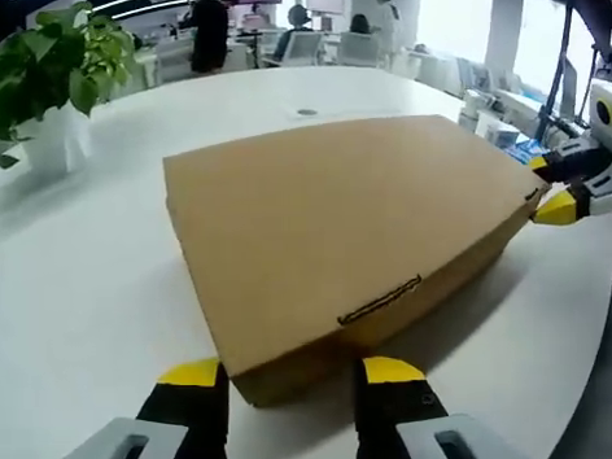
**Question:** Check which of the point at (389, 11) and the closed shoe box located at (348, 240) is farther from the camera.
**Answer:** The point at (389, 11) is the more distant one.

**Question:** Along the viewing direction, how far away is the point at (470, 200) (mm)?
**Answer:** 150 millimeters or so.

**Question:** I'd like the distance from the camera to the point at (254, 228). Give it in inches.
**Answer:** The depth is 4.8 inches.

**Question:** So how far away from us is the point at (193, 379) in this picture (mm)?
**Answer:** The camera is 84 millimeters from the point at (193, 379).

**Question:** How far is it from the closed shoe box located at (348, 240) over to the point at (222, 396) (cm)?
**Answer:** About 8.2 centimeters apart.

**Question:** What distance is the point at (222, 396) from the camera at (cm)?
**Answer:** It's 8.0 centimeters away.

